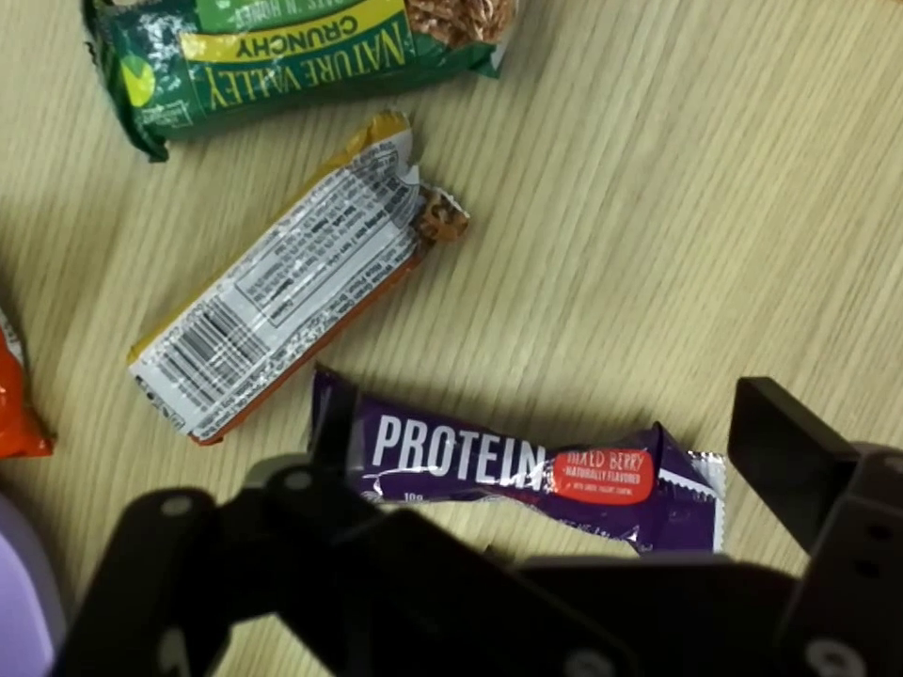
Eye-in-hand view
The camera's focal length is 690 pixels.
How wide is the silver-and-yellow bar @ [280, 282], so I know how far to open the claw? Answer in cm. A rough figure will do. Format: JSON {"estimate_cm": 4}
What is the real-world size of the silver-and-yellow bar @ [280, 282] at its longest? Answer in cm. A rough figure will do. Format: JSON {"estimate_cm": 12}
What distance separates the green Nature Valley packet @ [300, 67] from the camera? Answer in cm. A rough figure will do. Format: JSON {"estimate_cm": 20}
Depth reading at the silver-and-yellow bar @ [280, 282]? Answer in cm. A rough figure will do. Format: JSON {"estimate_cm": 21}
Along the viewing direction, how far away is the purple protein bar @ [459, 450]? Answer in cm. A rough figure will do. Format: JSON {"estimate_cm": 22}
